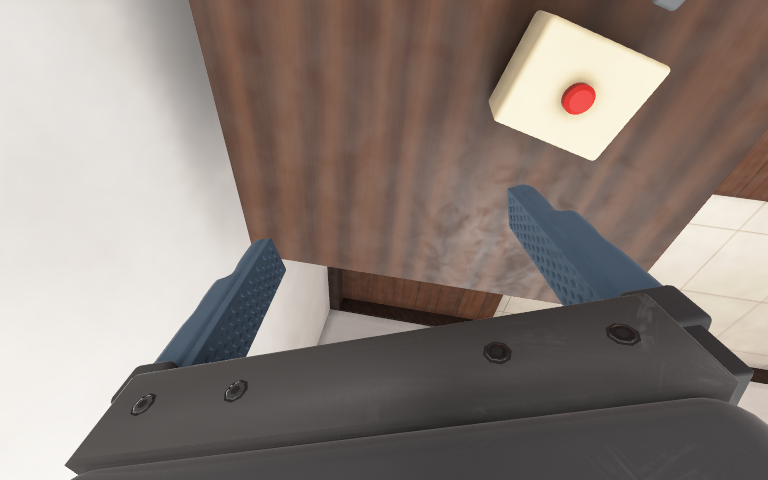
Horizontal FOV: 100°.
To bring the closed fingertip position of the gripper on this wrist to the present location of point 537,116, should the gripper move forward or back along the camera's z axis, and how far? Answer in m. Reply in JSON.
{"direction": "forward", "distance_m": 0.115}

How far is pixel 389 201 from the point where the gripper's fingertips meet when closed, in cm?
25.9

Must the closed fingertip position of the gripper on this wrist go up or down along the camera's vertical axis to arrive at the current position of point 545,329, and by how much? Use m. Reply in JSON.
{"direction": "down", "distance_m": 0.020}

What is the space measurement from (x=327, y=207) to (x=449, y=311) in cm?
154.9

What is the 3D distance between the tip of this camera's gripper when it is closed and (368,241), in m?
0.30

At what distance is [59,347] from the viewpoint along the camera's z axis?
0.38m

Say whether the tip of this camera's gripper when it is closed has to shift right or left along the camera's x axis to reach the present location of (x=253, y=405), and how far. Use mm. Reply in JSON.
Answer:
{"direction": "left", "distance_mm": 26}

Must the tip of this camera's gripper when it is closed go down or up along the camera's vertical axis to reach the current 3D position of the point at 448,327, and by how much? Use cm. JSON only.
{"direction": "down", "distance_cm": 2.1}

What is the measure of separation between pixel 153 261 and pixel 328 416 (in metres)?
0.57

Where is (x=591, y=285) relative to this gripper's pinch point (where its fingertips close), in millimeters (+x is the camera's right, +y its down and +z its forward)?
(51, 16, -70)

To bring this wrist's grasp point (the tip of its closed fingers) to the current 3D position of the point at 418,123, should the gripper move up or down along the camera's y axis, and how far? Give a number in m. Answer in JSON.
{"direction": "up", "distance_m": 0.120}

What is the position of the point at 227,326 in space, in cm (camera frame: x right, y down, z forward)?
(-5.4, 3.0, 11.1)

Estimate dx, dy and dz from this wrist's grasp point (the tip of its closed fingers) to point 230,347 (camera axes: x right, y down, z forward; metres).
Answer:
(-0.054, 0.040, -0.044)

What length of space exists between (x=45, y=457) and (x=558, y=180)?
0.68 metres

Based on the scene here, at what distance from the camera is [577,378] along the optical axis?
0.05 meters

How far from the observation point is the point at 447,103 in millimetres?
324

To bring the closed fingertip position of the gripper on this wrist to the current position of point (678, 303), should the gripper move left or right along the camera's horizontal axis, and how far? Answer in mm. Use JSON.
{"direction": "right", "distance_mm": 62}

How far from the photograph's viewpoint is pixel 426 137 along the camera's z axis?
349 millimetres

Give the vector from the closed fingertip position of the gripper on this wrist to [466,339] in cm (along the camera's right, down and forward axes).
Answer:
(1.4, 2.3, -9.2)

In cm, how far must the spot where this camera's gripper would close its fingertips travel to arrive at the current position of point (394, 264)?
32.5
